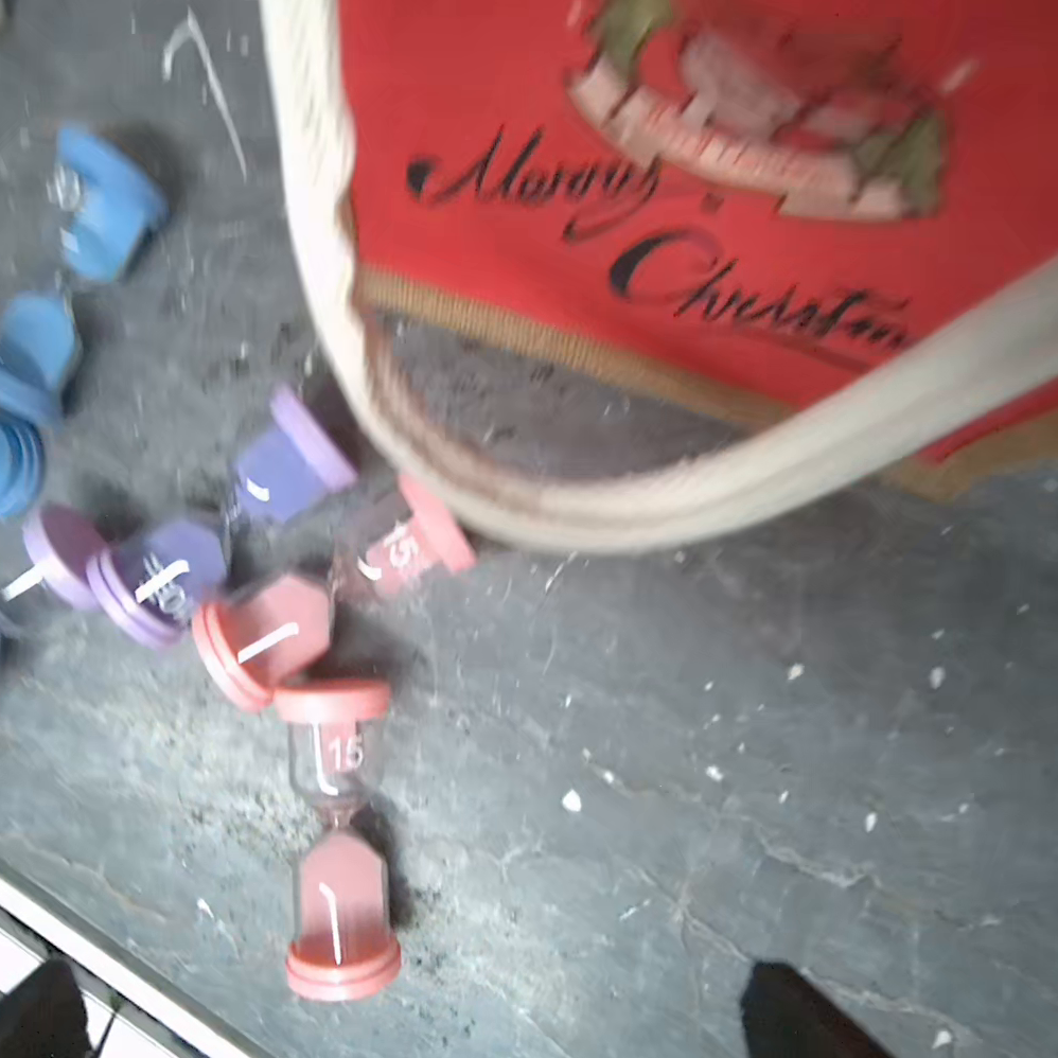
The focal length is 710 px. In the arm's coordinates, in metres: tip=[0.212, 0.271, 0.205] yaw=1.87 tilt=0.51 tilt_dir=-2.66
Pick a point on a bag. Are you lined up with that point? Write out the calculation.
Bag: pixel (860, 190)
Where the gripper would land: (483, 743)
Gap right in the picture ~ 0.090 m
Gap up in the picture ~ 0.139 m
Picture right, in the arm's axes = (cos(yaw), sin(yaw)) = (cos(1.87), sin(1.87)) = (-0.295, 0.956)
Picture up, in the arm's axes = (-sin(yaw), cos(yaw)) = (-0.956, -0.295)
Move = gap right * picture right + gap up * picture up = 0.090 * (-0.295, 0.956) + 0.139 * (-0.956, -0.295) = (-0.159, 0.045) m
New position = tip + move = (0.212, 0.271) + (-0.159, 0.045) = (0.053, 0.316) m
Distance to move = sqrt((-0.159)**2 + 0.045**2) = 0.165 m
Lined up (within 0.02 m)? 0.165 >= 0.02, so no
